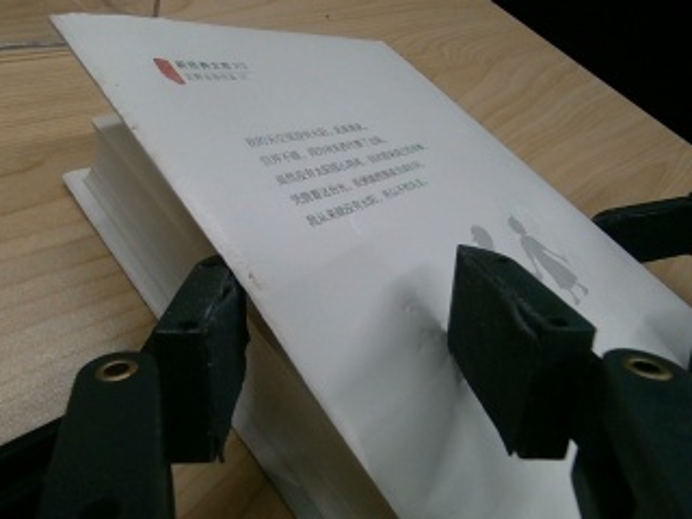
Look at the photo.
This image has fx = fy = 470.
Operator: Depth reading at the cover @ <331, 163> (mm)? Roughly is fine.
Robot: In camera coordinates, the cover @ <331, 163> has a depth of 129 mm.
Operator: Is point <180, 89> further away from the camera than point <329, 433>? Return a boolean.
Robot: true
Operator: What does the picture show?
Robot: It shows a white book on a wooden surface with black gripper fingers in front of it.
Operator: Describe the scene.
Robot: A thick white book with lines of printed text and faint grey figures on its cover rests on a light wooden surface. Black gripper fingers reach in from the lower part of the view, and another dark part shows at the right edge. The top right corner of the background is dark.
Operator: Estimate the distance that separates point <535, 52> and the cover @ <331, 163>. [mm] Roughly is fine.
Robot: Straight-line distance, point <535, 52> to the cover @ <331, 163>: 373 mm.
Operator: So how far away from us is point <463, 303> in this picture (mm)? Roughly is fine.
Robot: The depth of point <463, 303> is 93 mm.
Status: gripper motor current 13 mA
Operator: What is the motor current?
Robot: The gripper motor current is 13 mA.
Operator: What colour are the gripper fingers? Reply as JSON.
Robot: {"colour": "black"}
